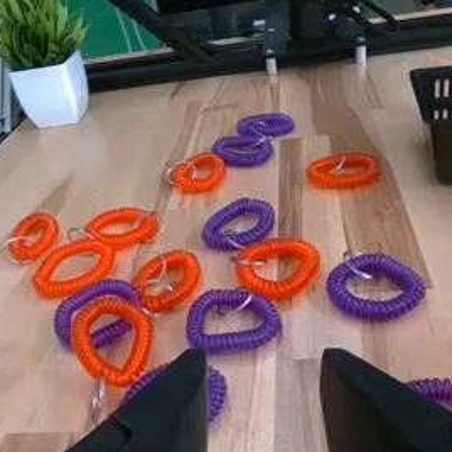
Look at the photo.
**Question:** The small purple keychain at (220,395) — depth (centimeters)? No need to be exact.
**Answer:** 26 centimeters

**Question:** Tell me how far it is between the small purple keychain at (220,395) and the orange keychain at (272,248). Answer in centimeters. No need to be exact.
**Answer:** 12 centimeters

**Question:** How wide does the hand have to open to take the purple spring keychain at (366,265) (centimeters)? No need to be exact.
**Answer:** 5 centimeters

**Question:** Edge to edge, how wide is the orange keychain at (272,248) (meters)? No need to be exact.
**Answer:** 0.05 meters

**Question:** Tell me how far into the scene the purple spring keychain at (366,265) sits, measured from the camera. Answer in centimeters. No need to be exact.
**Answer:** 32 centimeters

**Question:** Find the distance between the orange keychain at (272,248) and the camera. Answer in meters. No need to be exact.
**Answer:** 0.35 meters

